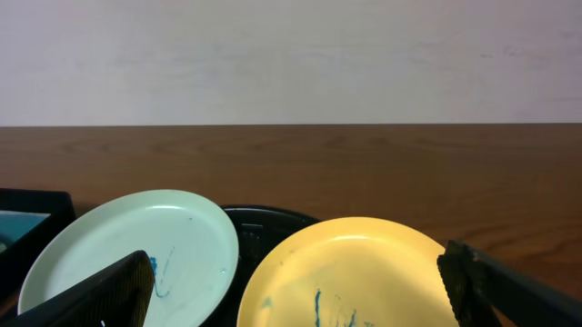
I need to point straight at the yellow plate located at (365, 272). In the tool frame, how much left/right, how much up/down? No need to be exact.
7 cm right, then 13 cm down
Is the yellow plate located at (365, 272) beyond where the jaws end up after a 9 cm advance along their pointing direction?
yep
